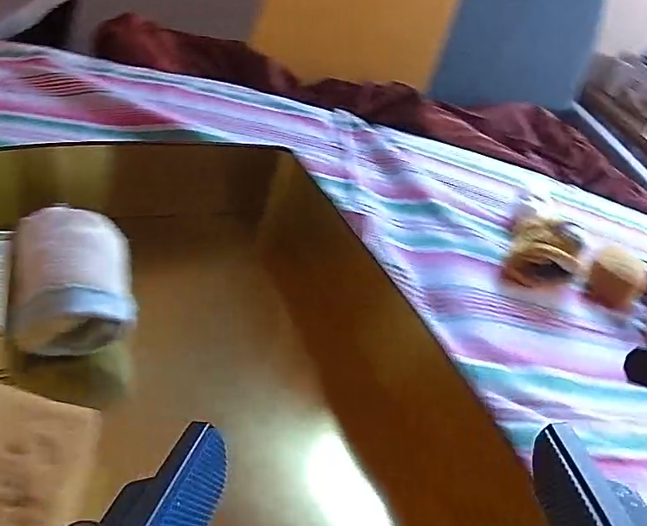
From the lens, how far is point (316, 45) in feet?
3.26

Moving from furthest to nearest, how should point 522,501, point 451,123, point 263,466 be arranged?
point 451,123 > point 263,466 > point 522,501

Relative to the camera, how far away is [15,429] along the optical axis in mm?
153

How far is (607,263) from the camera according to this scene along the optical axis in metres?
0.41

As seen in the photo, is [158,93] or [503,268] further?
[158,93]

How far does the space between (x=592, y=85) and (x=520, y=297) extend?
1.37m

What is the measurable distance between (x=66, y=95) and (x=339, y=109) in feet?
0.94

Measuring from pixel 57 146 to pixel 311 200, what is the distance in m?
0.15

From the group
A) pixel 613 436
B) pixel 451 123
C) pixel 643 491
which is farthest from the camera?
pixel 451 123

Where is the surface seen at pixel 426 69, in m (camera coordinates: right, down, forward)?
(0.208, -0.408, 1.042)

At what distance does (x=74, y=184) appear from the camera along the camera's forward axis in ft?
0.93

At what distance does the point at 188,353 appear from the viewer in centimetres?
24.9

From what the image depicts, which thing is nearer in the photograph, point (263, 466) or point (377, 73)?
point (263, 466)

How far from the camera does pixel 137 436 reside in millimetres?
206

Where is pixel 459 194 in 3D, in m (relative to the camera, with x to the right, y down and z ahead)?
(0.125, -0.064, 0.478)

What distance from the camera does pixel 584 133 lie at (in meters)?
1.09

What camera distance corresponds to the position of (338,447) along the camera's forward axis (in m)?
0.23

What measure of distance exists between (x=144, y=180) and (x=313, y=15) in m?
0.80

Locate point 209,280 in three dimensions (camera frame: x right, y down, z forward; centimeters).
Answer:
(-6.5, 0.9, 29.4)

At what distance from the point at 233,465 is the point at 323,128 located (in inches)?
14.37

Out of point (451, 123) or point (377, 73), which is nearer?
point (451, 123)

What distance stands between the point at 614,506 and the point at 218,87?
0.52 meters

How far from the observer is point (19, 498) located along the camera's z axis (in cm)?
13.2
